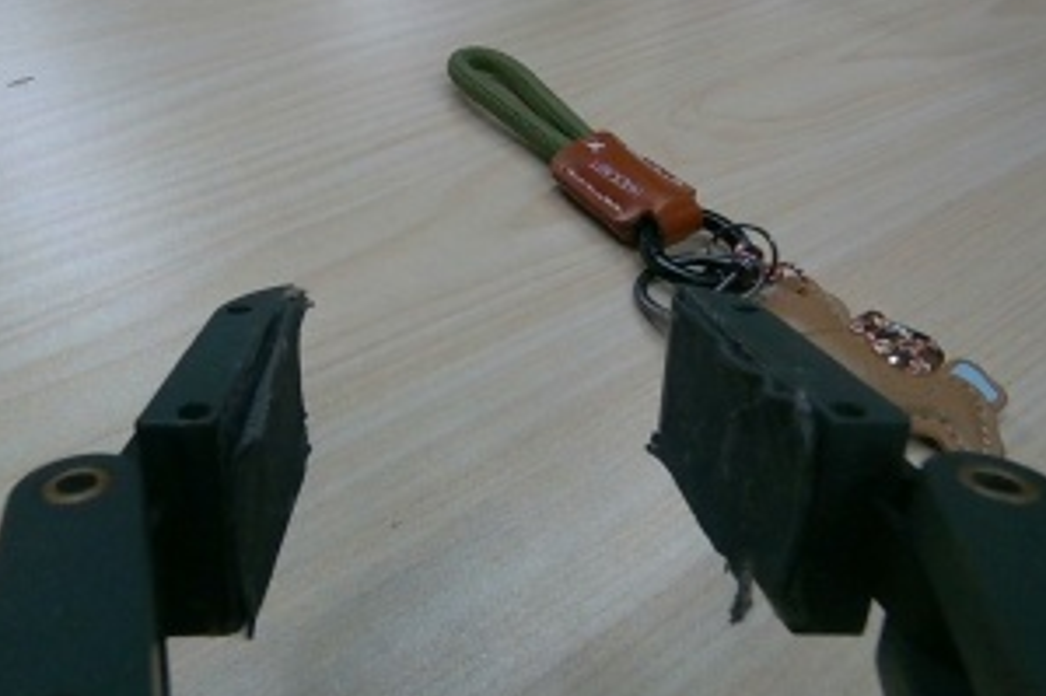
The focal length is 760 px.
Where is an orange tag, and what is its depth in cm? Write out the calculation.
Location: (617, 183)
Opposite edges: (563, 151), (688, 235)
Size in pixels = √((688 − 563)² + (235 − 151)²) = 151 px
True size ≈ 4.1 cm
Depth = focal length × true size / size in pixels = 760 × 4.1 / 151 = 20.6 cm
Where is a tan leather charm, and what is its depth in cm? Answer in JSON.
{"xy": [946, 393], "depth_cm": 14.9}
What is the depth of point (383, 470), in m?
0.144
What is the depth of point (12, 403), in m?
0.153
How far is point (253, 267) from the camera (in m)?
0.185
